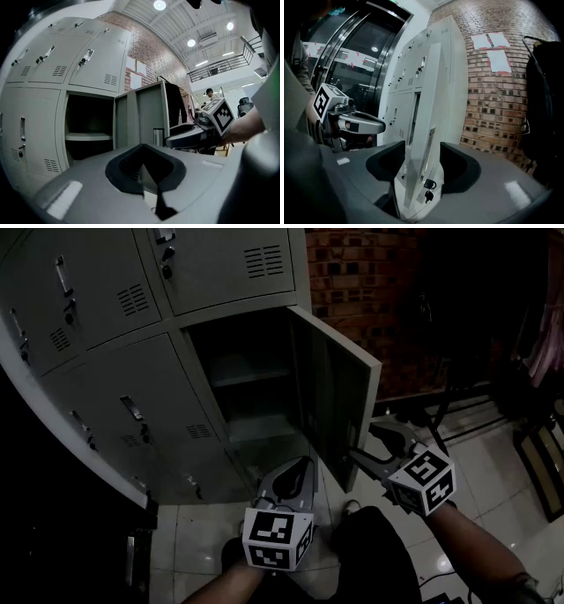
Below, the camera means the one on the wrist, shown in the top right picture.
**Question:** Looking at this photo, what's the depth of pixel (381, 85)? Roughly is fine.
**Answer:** Looks like 0.83 meters.

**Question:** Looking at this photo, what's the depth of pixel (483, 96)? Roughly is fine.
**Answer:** Looks like 0.49 meters.

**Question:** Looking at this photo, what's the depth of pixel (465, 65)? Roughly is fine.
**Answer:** Looks like 0.48 meters.

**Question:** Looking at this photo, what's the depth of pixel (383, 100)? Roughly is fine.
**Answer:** Looks like 0.88 meters.

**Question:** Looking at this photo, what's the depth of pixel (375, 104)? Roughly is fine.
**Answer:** Looks like 0.82 meters.

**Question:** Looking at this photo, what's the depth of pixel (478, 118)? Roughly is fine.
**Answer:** Looks like 0.51 meters.

